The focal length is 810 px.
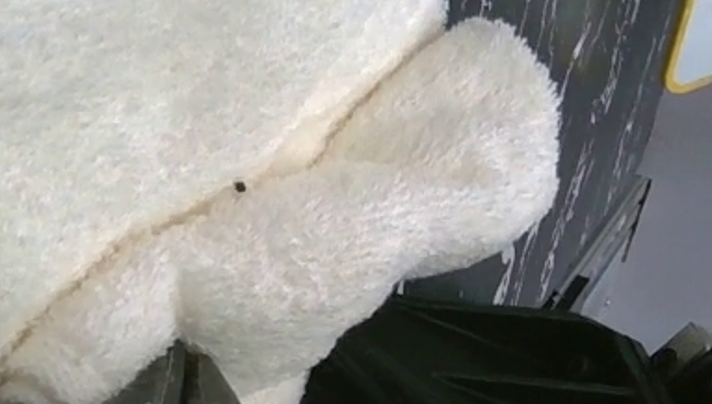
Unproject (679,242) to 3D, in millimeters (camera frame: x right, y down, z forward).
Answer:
(305, 42, 850)

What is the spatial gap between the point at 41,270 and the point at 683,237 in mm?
811

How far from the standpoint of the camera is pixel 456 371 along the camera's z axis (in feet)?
0.63

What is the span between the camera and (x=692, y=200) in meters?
0.83

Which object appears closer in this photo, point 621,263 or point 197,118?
point 197,118

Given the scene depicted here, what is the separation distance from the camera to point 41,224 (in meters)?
0.12

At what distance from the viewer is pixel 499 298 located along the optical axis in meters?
0.45

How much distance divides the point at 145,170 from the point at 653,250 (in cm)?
79.7

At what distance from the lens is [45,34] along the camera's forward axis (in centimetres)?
11.2

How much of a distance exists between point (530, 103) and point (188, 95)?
0.08 metres

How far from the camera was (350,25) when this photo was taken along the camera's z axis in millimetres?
175

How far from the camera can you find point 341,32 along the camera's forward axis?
173 mm

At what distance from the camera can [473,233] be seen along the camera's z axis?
171 millimetres

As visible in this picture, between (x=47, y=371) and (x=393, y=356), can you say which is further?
(x=393, y=356)

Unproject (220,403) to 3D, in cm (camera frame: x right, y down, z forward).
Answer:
(-1.9, 2.8, 11.0)

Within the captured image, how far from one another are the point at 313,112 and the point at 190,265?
0.05 metres

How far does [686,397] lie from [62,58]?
0.543 feet

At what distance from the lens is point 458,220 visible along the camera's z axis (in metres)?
0.17

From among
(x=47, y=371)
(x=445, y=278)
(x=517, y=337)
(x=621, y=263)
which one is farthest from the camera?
(x=621, y=263)

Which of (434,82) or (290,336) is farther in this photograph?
(434,82)

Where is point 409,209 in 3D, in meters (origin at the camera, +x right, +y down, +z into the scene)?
(0.010, 0.002, 0.160)

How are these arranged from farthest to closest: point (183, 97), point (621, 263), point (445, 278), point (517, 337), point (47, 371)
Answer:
point (621, 263)
point (445, 278)
point (517, 337)
point (183, 97)
point (47, 371)
